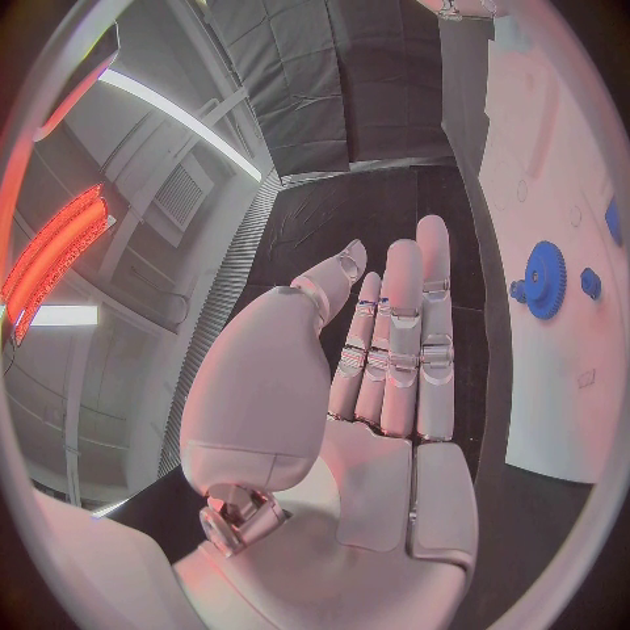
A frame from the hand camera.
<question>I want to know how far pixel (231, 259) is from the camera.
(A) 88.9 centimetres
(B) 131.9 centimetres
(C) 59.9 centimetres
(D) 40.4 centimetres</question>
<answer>(B) 131.9 centimetres</answer>
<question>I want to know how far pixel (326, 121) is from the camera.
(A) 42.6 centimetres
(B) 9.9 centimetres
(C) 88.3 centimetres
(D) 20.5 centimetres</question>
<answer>(C) 88.3 centimetres</answer>
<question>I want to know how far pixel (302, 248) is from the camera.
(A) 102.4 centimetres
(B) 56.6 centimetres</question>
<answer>(A) 102.4 centimetres</answer>
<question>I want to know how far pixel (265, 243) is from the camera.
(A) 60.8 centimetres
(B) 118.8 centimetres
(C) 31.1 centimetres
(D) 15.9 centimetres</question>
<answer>(B) 118.8 centimetres</answer>
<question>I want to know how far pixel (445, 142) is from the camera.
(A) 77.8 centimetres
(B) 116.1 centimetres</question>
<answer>(A) 77.8 centimetres</answer>
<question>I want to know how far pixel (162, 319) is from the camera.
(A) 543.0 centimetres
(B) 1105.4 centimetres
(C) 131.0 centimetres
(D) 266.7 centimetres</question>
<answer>(C) 131.0 centimetres</answer>
